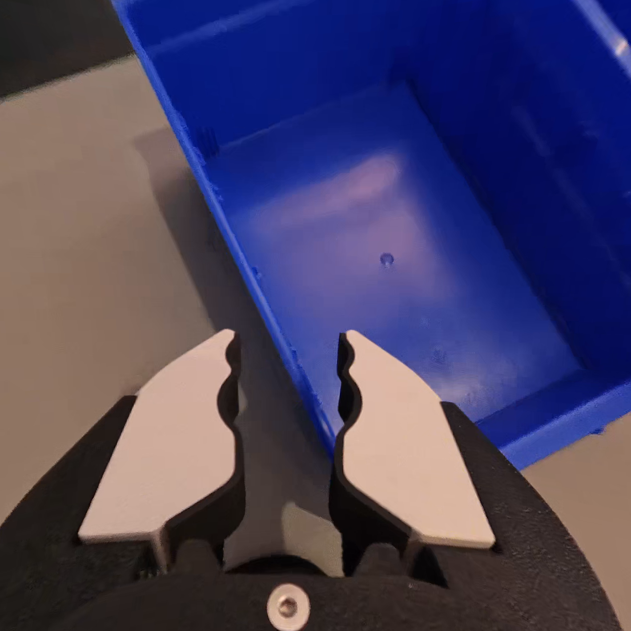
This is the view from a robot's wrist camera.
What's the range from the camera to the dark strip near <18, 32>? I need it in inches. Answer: 11.8 in
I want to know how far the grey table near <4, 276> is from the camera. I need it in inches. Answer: 9.5 in
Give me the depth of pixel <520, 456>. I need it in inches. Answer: 7.4 in
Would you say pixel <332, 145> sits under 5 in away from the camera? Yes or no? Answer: no
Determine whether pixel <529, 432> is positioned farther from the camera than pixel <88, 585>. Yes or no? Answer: yes
